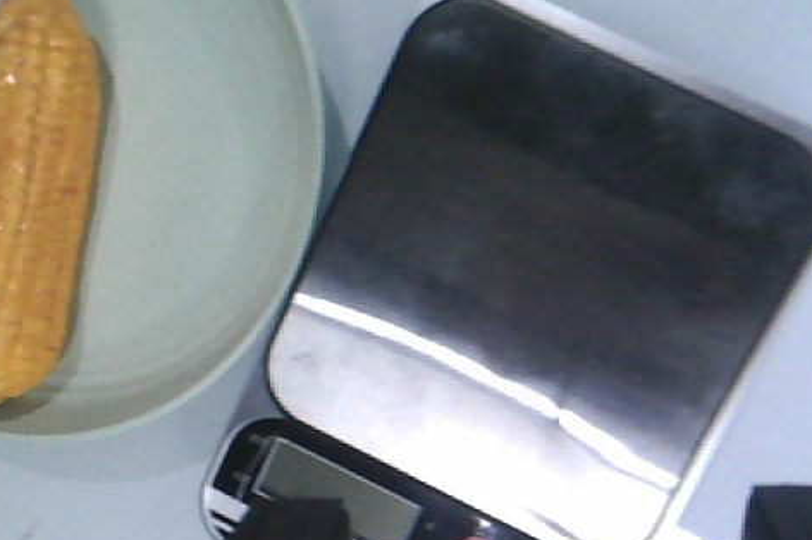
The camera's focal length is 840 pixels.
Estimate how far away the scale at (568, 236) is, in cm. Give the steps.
Physical size ≈ 13.5 cm
Edges: (315, 241), (714, 440)
Size in pixels = √((714 - 315)² + (440 - 241)²) = 446 px
Depth = focal length × physical size / size in pixels = 840 × 13.5 / 446 = 25.4 cm
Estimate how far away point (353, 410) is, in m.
0.266
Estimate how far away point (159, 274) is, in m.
0.301
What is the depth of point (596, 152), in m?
0.249
